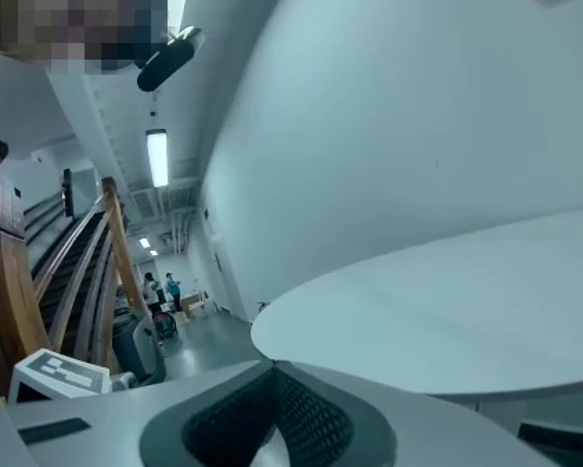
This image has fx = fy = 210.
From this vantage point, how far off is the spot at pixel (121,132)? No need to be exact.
Depth: 176 centimetres.
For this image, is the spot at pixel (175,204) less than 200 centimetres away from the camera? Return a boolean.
false
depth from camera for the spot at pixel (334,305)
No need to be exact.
I'd estimate 31 centimetres.
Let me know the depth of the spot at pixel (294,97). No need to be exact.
Roughly 100 centimetres from the viewpoint.
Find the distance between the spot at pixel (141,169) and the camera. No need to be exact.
254 centimetres, roughly.
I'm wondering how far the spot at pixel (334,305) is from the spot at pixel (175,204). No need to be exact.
Around 415 centimetres, point to point.
